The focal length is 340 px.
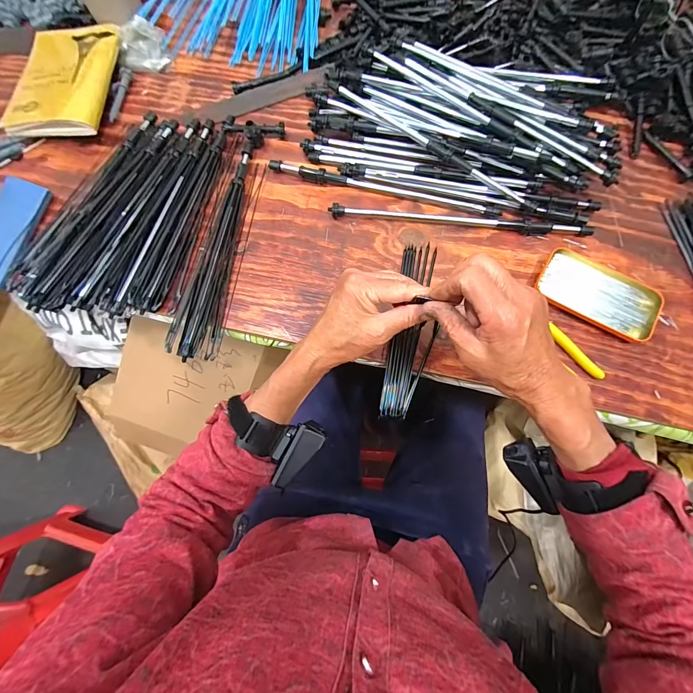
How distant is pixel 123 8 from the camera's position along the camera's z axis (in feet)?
1.756

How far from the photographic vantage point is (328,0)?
22.12 inches

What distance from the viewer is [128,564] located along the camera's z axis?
0.263 m

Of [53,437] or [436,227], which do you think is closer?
[436,227]

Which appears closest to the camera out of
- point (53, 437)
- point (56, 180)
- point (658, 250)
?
point (658, 250)

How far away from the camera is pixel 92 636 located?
8.46 inches

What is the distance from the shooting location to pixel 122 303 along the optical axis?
44.6 cm

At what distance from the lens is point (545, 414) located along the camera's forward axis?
0.273 metres

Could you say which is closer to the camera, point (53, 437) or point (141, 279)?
point (141, 279)

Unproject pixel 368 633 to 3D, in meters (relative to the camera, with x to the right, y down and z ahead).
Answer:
(0.017, 0.203, 0.252)

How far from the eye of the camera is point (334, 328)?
320 millimetres

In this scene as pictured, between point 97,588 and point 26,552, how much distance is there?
1079mm

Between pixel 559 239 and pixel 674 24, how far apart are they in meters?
0.368

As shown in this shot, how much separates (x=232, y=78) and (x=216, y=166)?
0.179 metres

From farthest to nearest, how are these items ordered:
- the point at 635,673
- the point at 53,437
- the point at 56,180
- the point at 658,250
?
the point at 53,437 → the point at 56,180 → the point at 658,250 → the point at 635,673

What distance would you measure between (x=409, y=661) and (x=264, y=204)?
52.2 centimetres

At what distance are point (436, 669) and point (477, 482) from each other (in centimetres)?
37.9

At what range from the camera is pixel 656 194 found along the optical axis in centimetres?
46.7

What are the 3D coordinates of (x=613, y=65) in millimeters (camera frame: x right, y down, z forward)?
(390, -412, 468)

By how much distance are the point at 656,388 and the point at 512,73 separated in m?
0.477

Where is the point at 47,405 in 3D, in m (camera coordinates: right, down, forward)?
(-0.850, 0.165, 1.003)

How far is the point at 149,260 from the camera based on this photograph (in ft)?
1.521

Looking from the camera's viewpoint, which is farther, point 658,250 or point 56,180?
point 56,180
